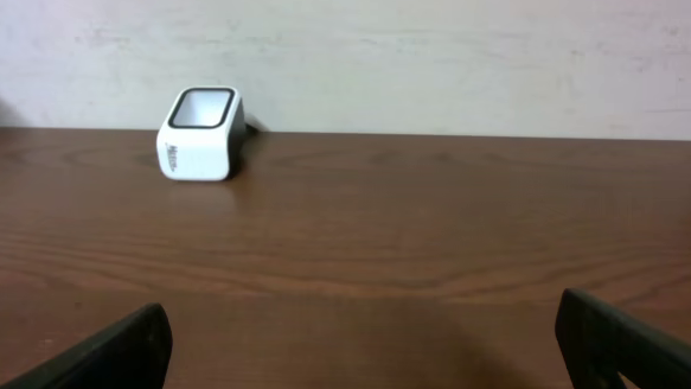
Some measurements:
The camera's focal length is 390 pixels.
point x=285, y=351 depth (cm): 27.8
camera proximity point x=168, y=141 vs point x=315, y=21: point x=168, y=141
true distance point x=663, y=281 to point x=285, y=351 (cm): 33.1
